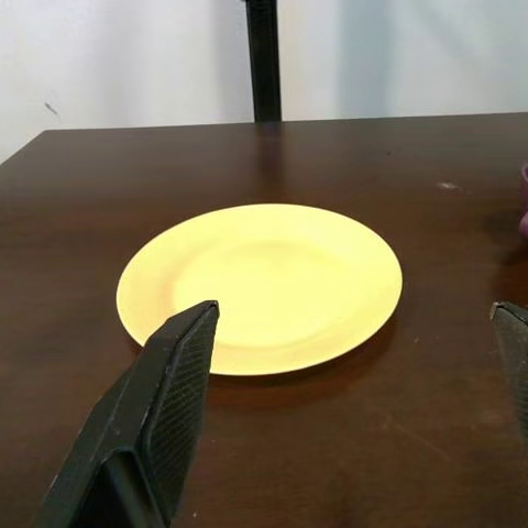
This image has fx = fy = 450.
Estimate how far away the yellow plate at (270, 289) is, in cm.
30.5
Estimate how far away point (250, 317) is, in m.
0.302
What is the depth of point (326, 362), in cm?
27.1
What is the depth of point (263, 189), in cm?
47.2
